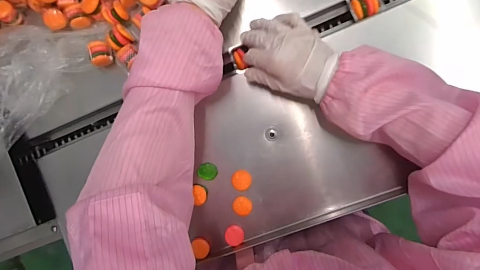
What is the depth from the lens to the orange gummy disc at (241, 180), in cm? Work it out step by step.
Edge pixels: (241, 169), (241, 191)
True size across the line of sight ≈ 3.1 cm
Apparent size = 191 - 169 = 22 px
Focal length ≈ 300 px
Depth = focal length * true size / apparent size = 300 * 3.1 / 22 = 42.3 cm
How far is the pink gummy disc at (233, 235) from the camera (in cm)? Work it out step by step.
Edge pixels: (234, 224), (234, 246)
True size across the line of sight ≈ 3.2 cm
Apparent size = 246 - 224 = 22 px
Depth = focal length * true size / apparent size = 300 * 3.2 / 22 = 43.6 cm
